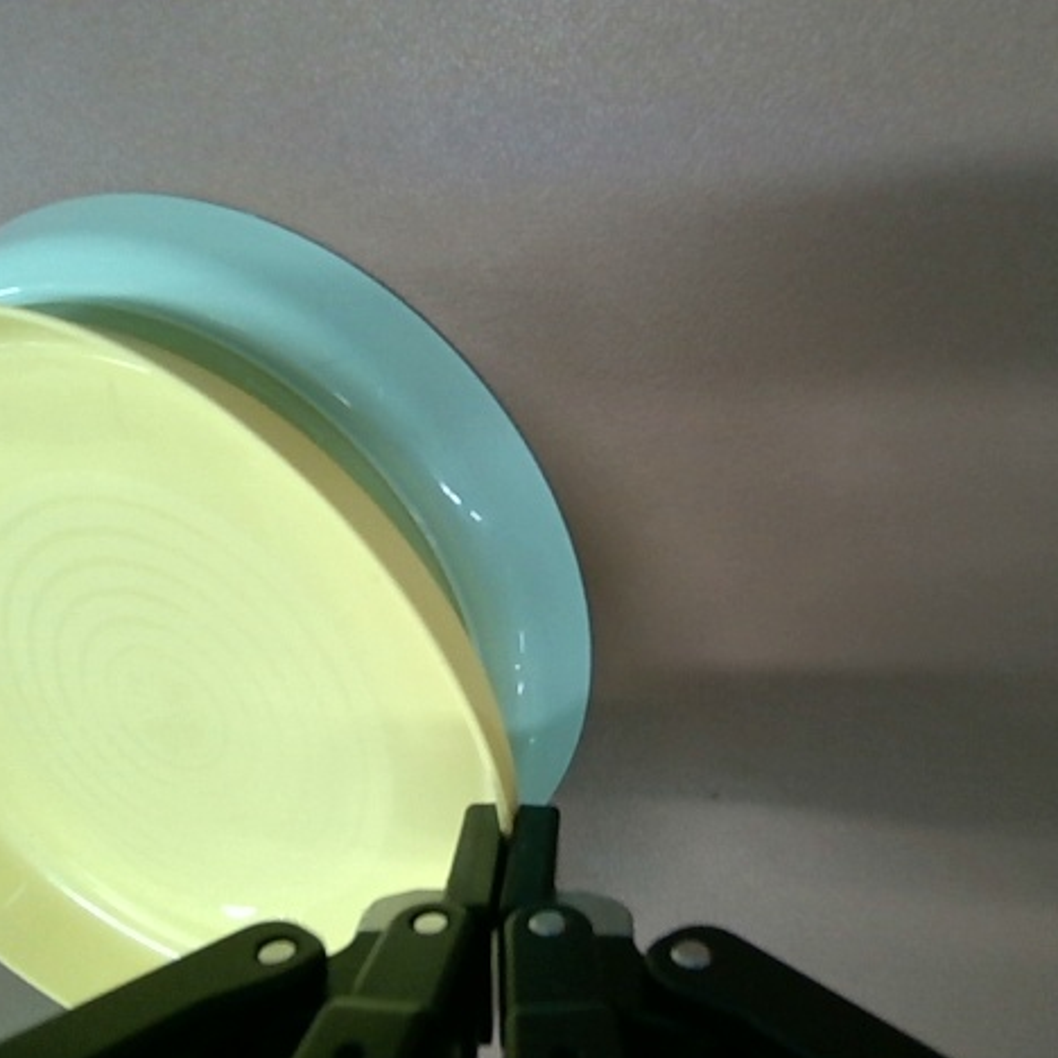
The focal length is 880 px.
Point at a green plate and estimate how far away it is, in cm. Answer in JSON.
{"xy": [457, 496], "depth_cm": 17.1}
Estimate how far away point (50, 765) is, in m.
0.209
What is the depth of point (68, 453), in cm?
16.5
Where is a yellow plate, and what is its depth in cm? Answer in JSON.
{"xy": [143, 699], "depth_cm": 19.1}
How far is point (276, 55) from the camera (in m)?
0.151
